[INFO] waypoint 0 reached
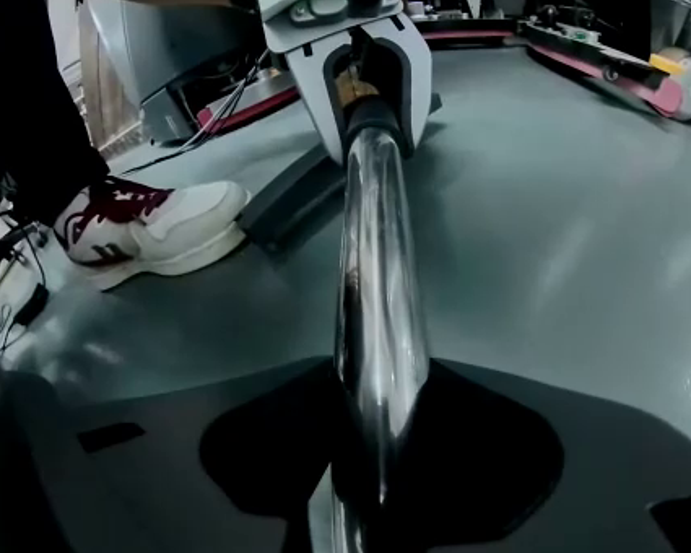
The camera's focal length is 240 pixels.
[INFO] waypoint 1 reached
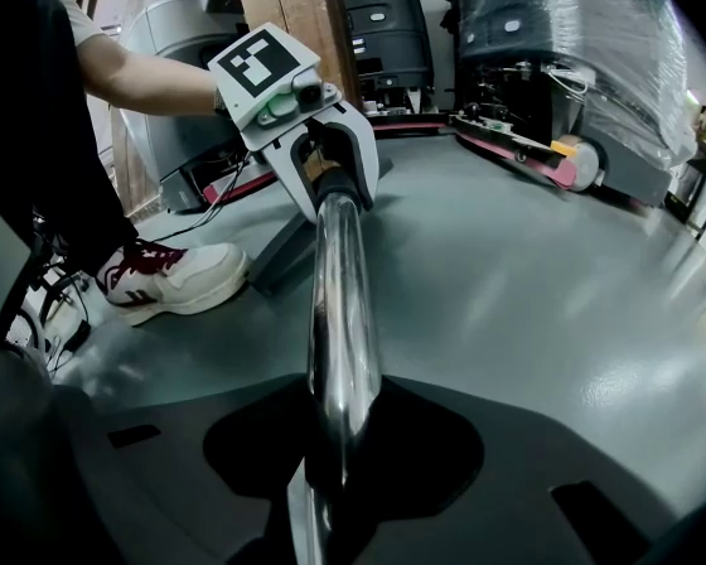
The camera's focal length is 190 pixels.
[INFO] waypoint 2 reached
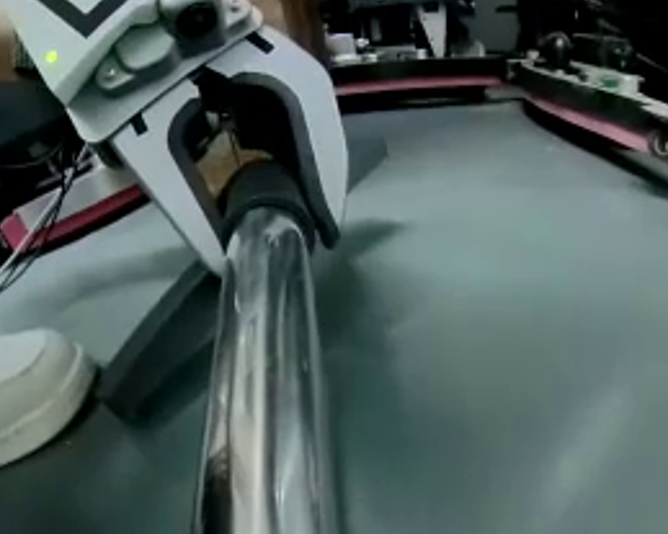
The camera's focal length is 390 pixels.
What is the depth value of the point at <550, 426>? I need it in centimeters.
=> 16.7
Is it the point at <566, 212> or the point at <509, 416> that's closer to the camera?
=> point at <509, 416>
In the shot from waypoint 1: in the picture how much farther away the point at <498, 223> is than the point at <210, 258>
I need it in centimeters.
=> 4.4
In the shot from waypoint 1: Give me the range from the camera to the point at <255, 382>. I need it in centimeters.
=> 14.8
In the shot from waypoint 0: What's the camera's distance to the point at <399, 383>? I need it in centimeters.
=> 8.5
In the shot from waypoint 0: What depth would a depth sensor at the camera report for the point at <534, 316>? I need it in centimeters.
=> 12.8
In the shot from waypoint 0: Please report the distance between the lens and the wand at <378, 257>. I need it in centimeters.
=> 10.2
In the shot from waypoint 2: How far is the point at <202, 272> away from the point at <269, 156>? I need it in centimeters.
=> 8.2
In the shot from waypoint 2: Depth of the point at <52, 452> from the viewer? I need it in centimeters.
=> 17.5
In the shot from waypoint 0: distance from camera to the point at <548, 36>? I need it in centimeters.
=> 27.9
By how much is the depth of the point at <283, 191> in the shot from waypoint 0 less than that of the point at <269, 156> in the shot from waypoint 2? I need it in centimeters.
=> 5.0
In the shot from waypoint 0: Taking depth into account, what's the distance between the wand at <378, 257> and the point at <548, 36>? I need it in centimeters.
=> 71.8
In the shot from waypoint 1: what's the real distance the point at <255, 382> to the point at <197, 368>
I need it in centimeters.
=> 8.1
